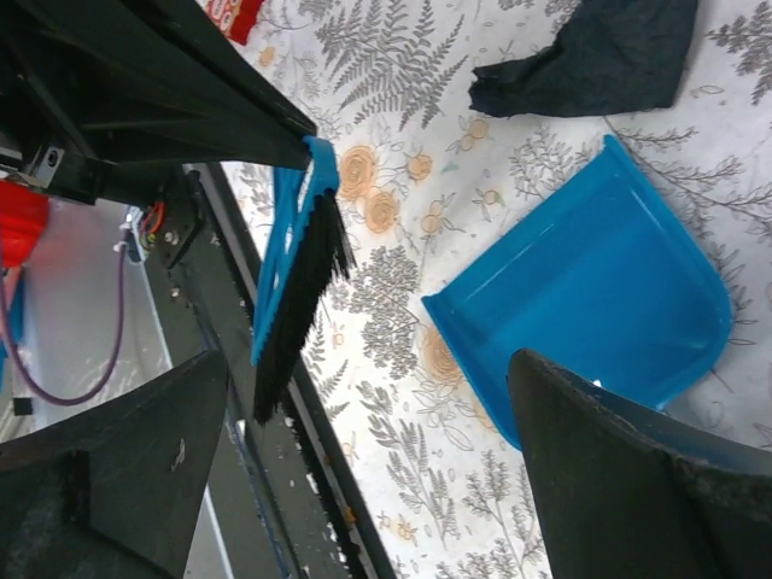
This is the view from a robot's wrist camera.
Distance the end effector must still advance to draw level with the blue dustpan near (x=594, y=288)?
about 3.1 inches
Is the blue dustpan near (x=594, y=288) left or right of the gripper, and by how much?
4.2 inches right
